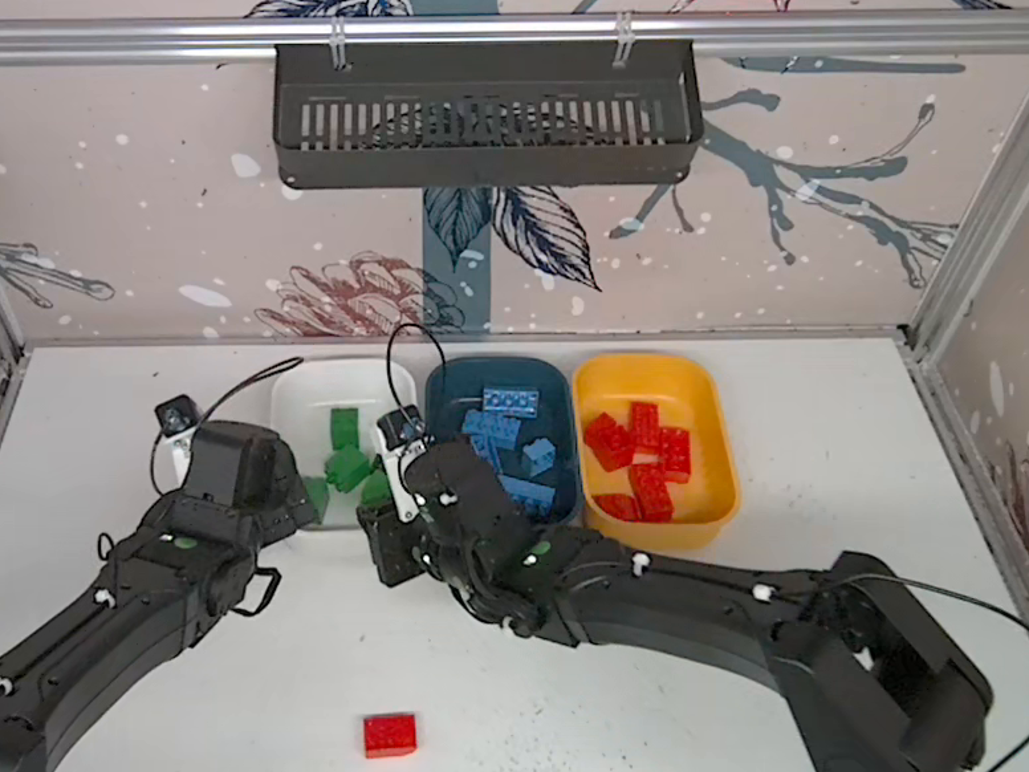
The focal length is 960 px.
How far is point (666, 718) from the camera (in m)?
0.923
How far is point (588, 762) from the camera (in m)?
0.889
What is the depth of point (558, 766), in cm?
88.5
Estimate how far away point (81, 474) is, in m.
1.114
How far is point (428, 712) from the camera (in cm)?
91.9
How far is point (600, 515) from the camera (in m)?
0.994
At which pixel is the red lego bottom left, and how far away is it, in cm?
(387, 735), 89.3 cm
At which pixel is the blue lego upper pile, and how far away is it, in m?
(525, 403), 1.152 m
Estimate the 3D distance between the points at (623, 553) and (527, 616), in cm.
8.2
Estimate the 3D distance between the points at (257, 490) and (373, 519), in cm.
13.1
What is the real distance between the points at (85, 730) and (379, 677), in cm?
44.4
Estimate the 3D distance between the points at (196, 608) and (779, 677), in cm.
35.6
